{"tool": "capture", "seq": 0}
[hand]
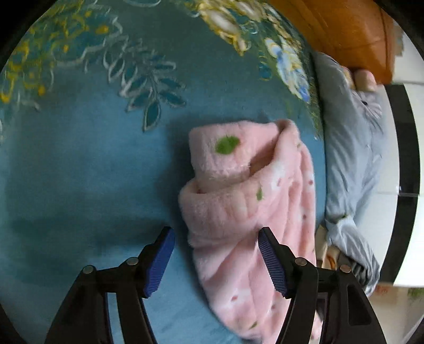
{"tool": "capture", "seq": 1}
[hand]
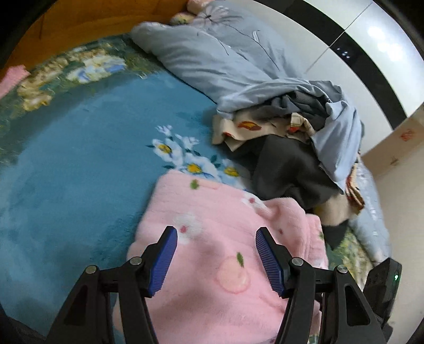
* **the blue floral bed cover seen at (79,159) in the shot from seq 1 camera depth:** 18.5 centimeters
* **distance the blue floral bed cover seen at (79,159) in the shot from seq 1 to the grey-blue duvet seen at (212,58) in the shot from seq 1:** 39.1 centimeters
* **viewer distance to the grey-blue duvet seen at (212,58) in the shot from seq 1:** 34.0 centimeters
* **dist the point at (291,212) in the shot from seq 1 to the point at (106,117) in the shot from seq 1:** 33.5 centimeters
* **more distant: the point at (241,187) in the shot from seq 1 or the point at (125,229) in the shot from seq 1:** The point at (241,187) in the shot from seq 1
